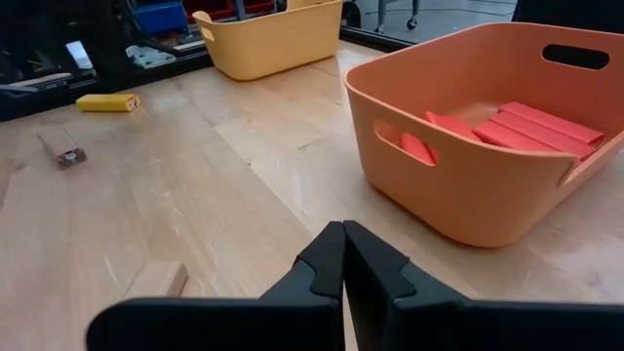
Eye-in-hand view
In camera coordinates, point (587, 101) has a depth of 252 mm.
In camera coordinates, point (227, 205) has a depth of 239 mm.
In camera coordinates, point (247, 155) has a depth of 292 mm.
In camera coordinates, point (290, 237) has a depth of 209 mm.
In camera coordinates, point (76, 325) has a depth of 170 mm.
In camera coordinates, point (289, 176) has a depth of 261 mm.
